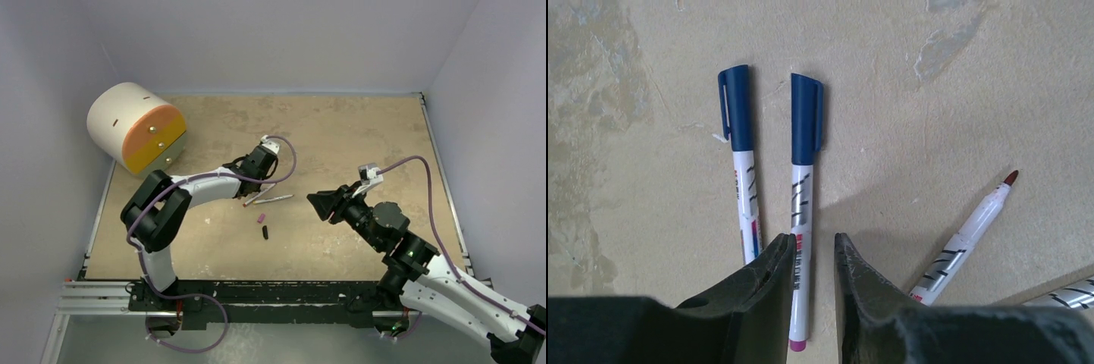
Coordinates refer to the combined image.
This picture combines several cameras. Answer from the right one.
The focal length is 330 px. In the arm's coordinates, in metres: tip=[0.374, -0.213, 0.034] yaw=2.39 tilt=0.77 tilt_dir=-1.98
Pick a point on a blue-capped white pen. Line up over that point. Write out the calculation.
Blue-capped white pen: pixel (803, 190)
Going straight down, the gripper lands at: (827, 228)
Offset right in the picture ≈ -0.009 m
Offset up in the picture ≈ 0.020 m
Picture right, in the arm's axes = (cos(yaw), sin(yaw)) = (cos(2.39), sin(2.39)) = (-0.731, 0.683)
Picture up, in the arm's axes = (-sin(yaw), cos(yaw)) = (-0.683, -0.731)
Move = offset right × picture right + offset up × picture up = -0.009 × (-0.731, 0.683) + 0.020 × (-0.683, -0.731) = (-0.007, -0.021) m
New position = tip + move = (0.374, -0.213) + (-0.007, -0.021) = (0.367, -0.234) m
Distance to move = √((-0.007)² + (-0.021)²) = 0.022 m
Lined up before moving (within 0.02 m)? 0.022 ≥ 0.02, so no
